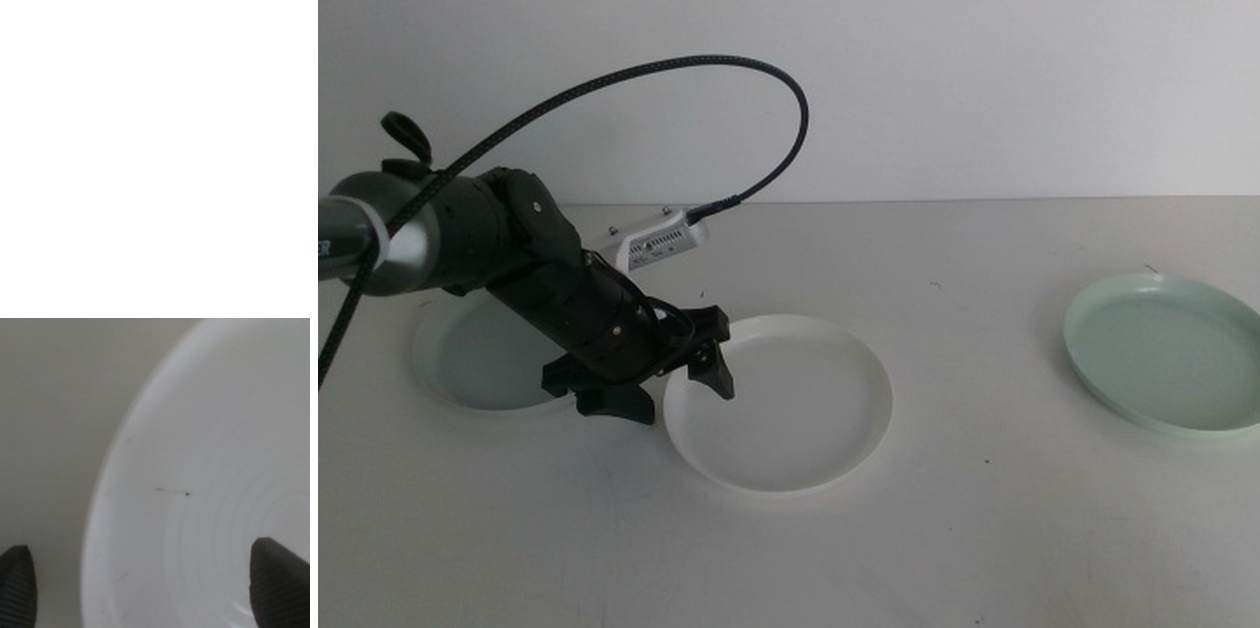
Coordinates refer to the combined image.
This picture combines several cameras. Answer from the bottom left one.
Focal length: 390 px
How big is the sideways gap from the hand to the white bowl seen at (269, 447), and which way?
Right: 4.8 centimetres
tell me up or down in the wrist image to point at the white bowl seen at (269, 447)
Up
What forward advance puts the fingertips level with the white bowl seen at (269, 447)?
4.1 centimetres
